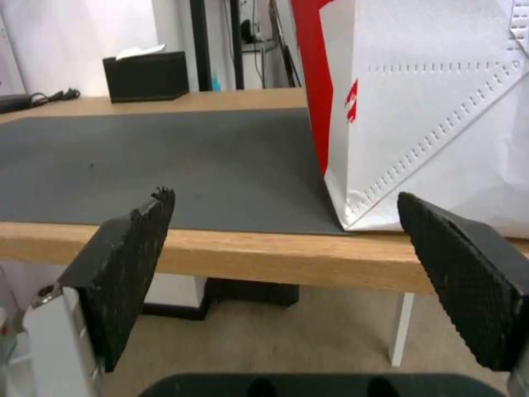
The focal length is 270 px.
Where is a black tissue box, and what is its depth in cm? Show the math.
Location: (155, 76)
Edges: (107, 81), (187, 74)
Apparent size = √((187 − 107)² + (81 − 74)²) = 80 px
Actual size ≈ 22.7 cm
Distance = focal length × actual size / apparent size = 270 × 22.7 / 80 = 76.6 cm
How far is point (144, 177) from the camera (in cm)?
36.9
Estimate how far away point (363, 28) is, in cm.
19.7
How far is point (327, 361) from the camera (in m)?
1.02
